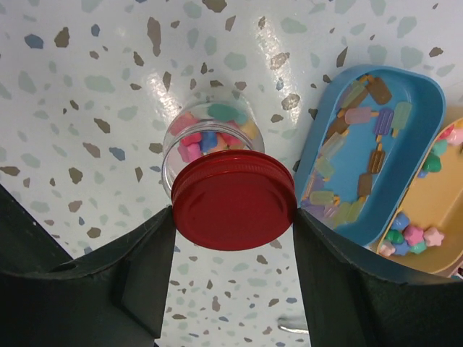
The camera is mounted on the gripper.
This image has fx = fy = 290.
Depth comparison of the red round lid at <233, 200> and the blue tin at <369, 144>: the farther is the blue tin.
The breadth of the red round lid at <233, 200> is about 5.8 cm.
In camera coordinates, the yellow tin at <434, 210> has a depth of 33.6 cm.
